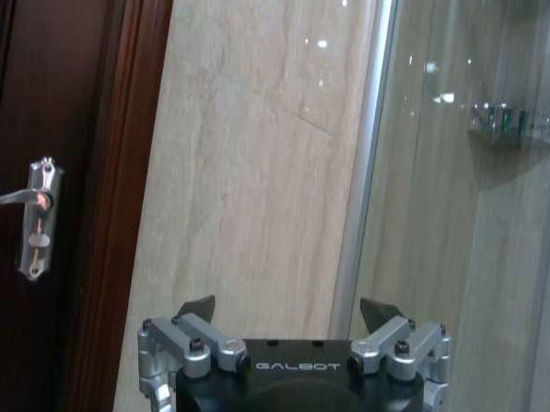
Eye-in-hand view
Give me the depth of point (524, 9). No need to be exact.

Approximately 57 centimetres.

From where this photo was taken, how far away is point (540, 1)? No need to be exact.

56 centimetres.

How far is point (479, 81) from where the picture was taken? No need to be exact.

I'd estimate 61 centimetres.

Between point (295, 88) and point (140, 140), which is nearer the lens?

point (140, 140)

